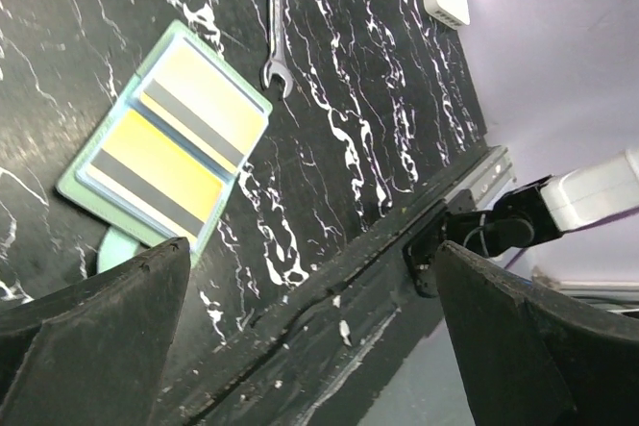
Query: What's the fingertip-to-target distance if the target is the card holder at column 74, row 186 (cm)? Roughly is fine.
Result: about 17 centimeters
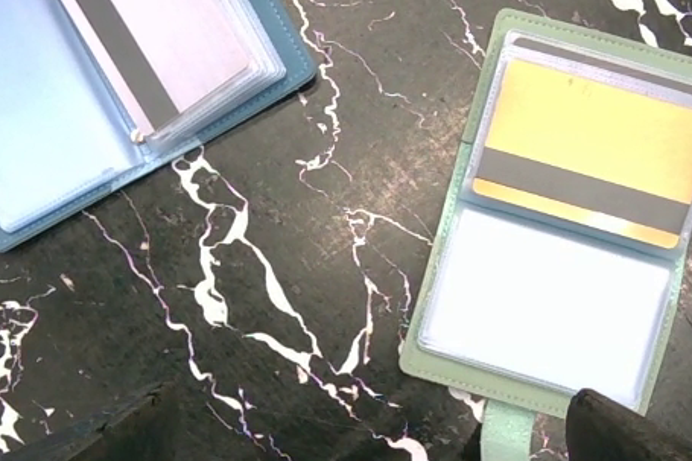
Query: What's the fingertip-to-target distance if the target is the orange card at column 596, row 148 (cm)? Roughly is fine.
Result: about 17 centimeters
